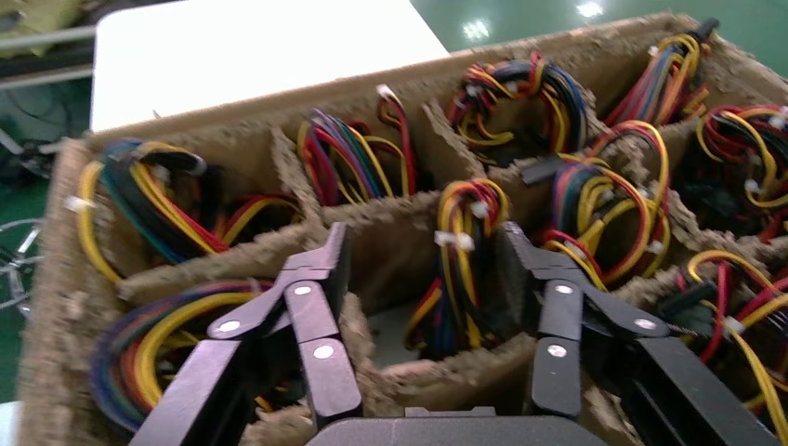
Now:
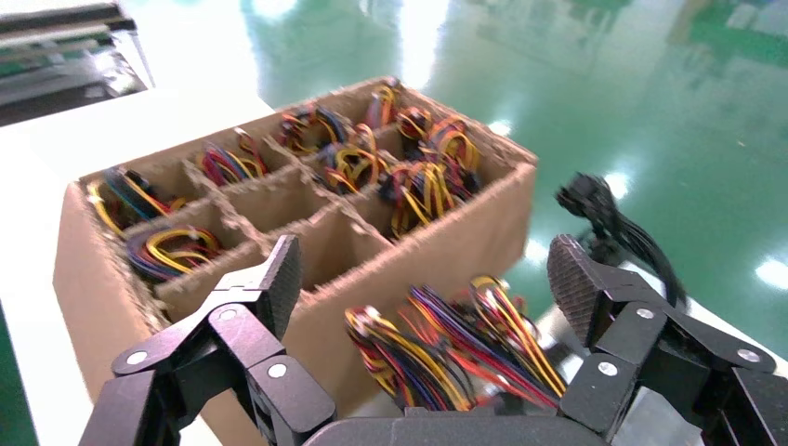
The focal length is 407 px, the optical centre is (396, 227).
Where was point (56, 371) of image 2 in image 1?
hidden
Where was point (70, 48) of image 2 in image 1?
out of view
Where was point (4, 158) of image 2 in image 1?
[131, 48]
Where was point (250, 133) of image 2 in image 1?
[402, 94]
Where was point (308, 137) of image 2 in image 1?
[500, 113]
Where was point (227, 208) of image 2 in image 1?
hidden
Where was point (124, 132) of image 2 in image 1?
[255, 35]
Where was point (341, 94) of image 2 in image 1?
[584, 35]
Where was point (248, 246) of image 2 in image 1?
hidden
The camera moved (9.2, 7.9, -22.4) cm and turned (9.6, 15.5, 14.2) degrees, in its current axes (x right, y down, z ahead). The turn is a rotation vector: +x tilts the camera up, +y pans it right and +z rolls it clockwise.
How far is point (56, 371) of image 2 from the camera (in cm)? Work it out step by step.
Same point in image 1: hidden, so can't triangulate
Depth by eye ≈ 51.2 cm
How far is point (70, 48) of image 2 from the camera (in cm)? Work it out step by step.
Same point in image 1: out of view, so can't triangulate
Depth by eye ≈ 169.8 cm
